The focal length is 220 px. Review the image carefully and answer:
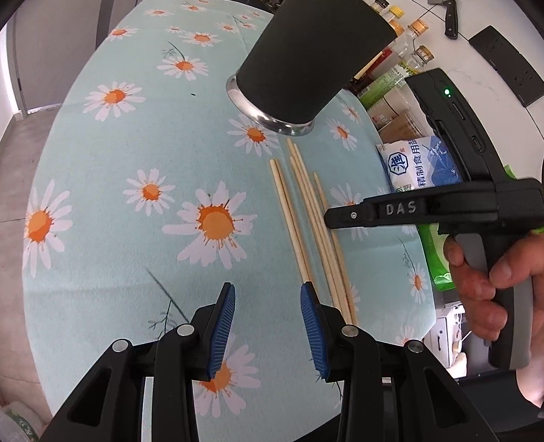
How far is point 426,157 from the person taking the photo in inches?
11.48

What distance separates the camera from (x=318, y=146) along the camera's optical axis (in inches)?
10.05

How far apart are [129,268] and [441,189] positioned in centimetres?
18.3

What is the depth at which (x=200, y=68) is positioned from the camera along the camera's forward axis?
0.705 feet

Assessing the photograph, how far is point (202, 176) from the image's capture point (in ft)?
0.543

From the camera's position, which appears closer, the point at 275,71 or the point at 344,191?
the point at 275,71

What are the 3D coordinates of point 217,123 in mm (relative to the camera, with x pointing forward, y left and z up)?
(193, 50, 93)

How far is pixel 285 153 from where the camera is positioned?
21.9 centimetres

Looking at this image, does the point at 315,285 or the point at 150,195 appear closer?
the point at 150,195

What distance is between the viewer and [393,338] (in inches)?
8.04

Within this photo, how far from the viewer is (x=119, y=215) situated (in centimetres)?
12.3

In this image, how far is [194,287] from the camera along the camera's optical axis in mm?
132

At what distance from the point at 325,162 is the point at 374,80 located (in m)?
0.308

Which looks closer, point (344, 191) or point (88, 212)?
point (88, 212)

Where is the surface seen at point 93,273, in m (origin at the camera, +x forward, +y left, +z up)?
(0.102, 0.109, -0.031)

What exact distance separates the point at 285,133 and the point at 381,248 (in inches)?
6.80

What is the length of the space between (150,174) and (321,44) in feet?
0.564

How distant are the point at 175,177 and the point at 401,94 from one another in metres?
0.392

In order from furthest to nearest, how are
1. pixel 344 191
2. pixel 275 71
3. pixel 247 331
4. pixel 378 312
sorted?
1. pixel 344 191
2. pixel 378 312
3. pixel 275 71
4. pixel 247 331

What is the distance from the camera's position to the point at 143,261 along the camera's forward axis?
4.80 inches

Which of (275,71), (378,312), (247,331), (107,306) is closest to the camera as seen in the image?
(107,306)

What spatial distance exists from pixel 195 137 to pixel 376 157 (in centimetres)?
28.2

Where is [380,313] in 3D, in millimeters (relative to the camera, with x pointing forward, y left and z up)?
(206, -118, -98)
